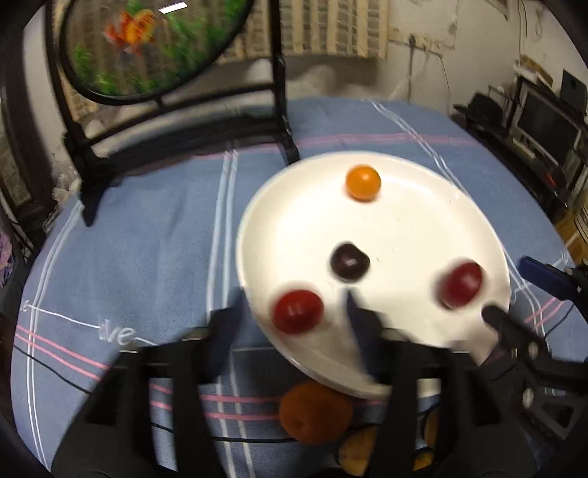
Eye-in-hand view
In reality, the dark plum is 3.1 centimetres wide.
Of the pair the blurred dark red fruit at (459,285) and the white plate, the one farther out is the white plate.
The distance between the lens and the dark plum is 16.4 centimetres.
The camera is separated from the small orange fruit at (363,183) by 22.1 centimetres.
When the blurred red tomato and the blue striped cloth are compared by distance to the camera, the closer is the blurred red tomato.
